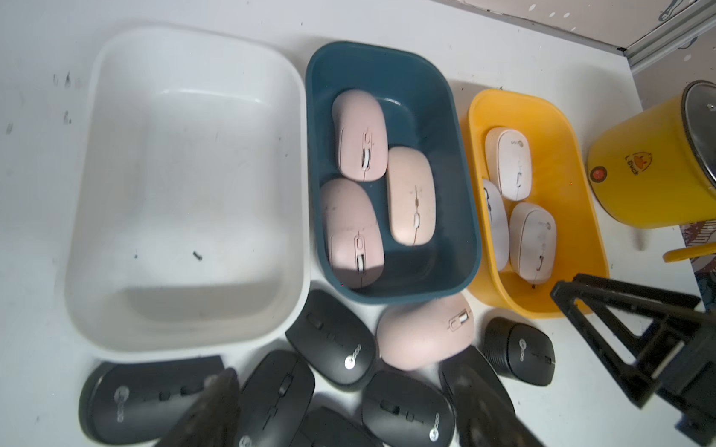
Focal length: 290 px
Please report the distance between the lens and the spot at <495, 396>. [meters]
0.082 meters from the camera.
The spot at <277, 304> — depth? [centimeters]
The camera is 26.9 centimeters from the spot at <277, 304>.
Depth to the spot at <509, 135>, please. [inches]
The spot at <509, 135> sits about 15.2 inches away.
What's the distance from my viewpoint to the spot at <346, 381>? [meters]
Somewhere near 0.257 meters.
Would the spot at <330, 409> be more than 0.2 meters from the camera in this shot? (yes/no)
Yes.
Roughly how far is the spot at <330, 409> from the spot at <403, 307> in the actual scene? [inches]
My estimate is 4.4 inches.
